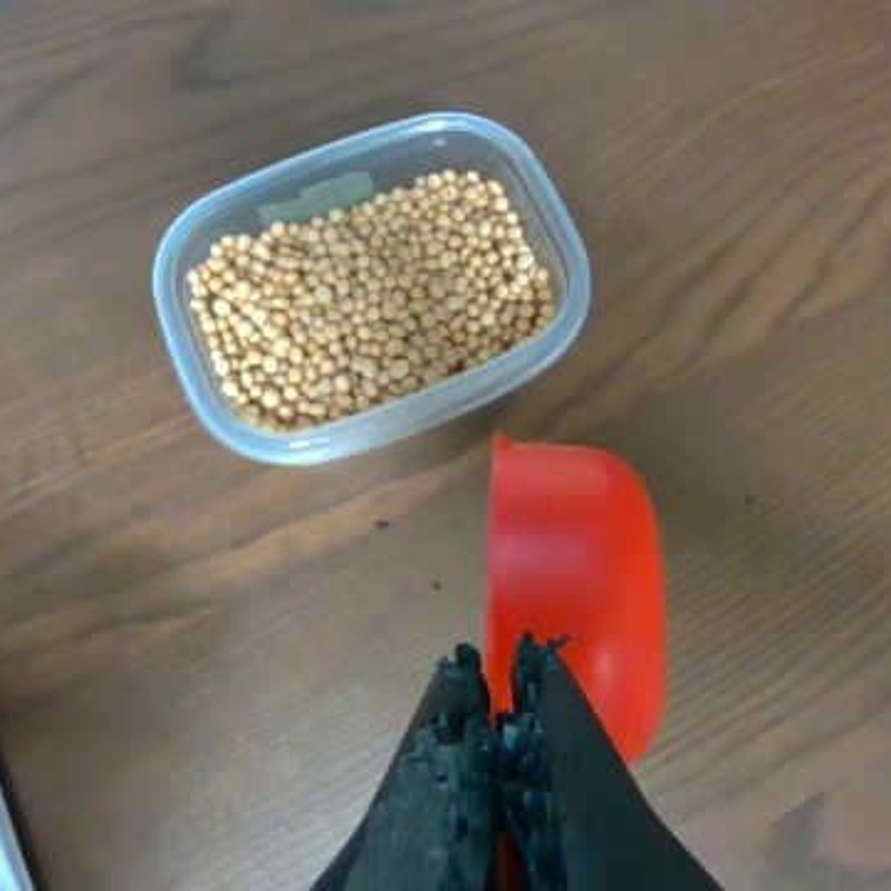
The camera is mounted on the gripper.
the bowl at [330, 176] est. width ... 159 millimeters
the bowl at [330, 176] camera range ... 326 millimeters
